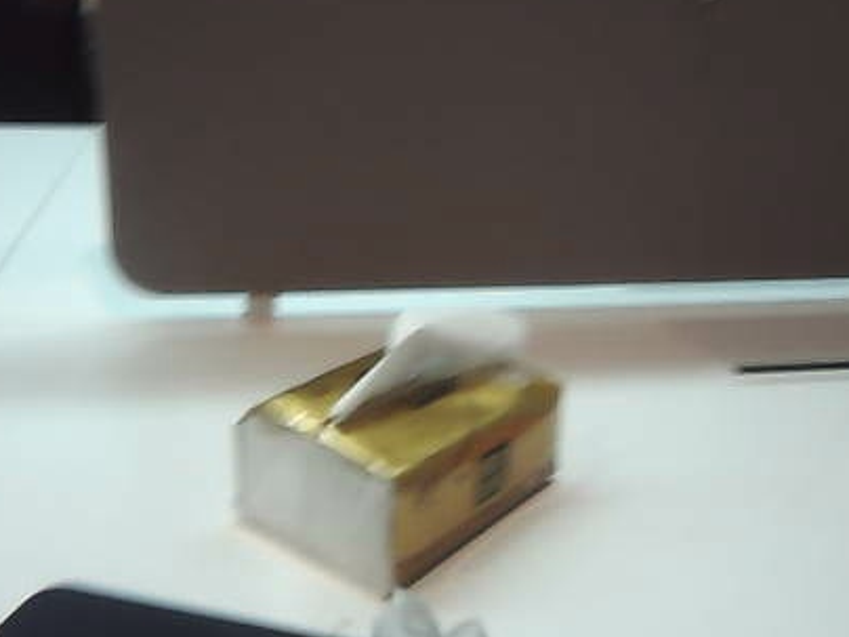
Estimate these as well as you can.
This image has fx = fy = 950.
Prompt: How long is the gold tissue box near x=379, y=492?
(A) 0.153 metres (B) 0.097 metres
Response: (A)

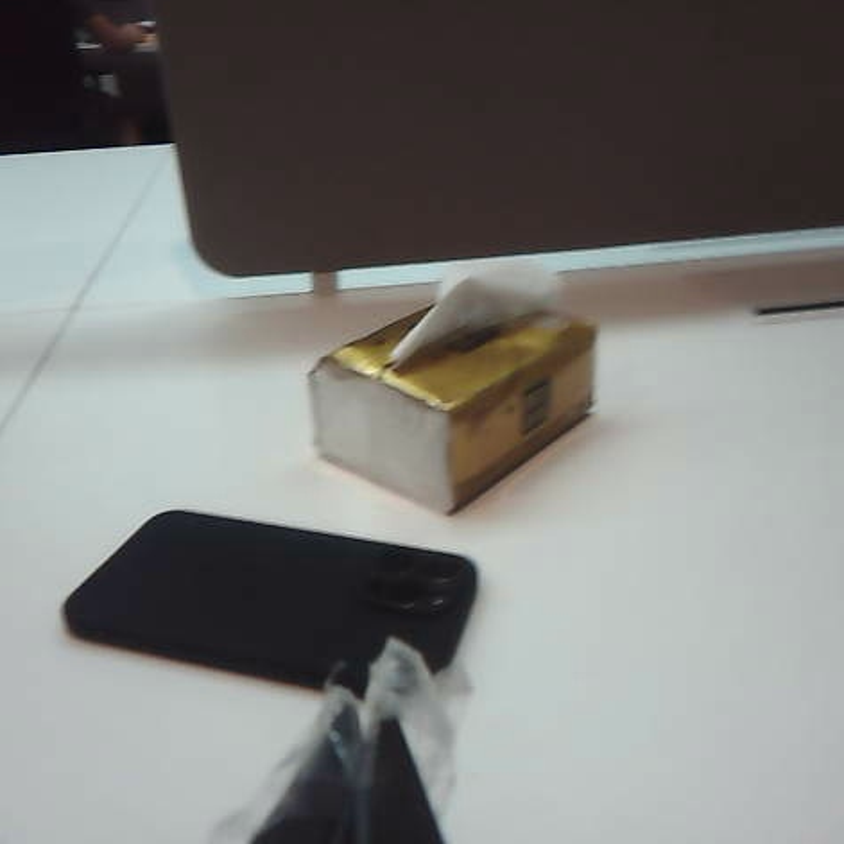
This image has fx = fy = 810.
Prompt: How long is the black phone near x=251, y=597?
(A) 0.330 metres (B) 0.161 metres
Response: (B)

